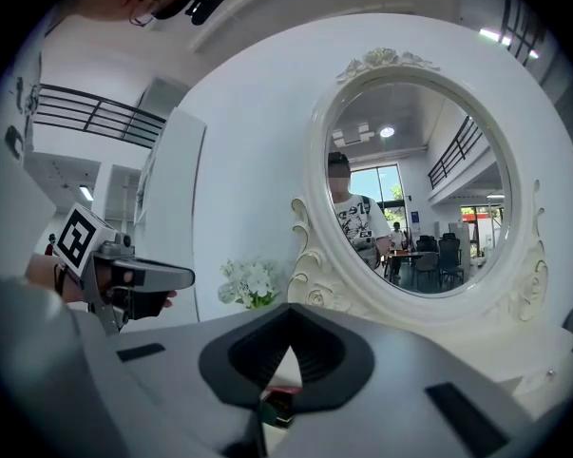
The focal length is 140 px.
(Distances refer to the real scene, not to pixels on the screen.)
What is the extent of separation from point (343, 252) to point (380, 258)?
0.08 metres

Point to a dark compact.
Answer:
(277, 406)

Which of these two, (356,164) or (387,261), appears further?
(356,164)

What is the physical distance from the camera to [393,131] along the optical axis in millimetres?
254

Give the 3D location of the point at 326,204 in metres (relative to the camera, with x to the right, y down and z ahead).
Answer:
(0.083, -0.050, 0.289)

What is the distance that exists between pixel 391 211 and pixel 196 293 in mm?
927

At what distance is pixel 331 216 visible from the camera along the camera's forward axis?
0.927ft

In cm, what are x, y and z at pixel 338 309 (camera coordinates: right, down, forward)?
(10.9, 16.8, 26.7)

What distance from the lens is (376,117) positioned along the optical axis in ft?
0.90

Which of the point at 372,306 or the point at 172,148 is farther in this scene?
the point at 172,148

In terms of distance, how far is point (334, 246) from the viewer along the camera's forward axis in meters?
0.27

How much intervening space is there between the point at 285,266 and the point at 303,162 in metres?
0.28

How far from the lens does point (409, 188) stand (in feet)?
0.77

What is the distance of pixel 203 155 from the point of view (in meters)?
0.74

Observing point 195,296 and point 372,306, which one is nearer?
point 372,306

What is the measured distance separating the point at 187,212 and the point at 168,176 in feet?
0.73

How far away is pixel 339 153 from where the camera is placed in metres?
0.31

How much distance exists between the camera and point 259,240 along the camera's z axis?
456mm
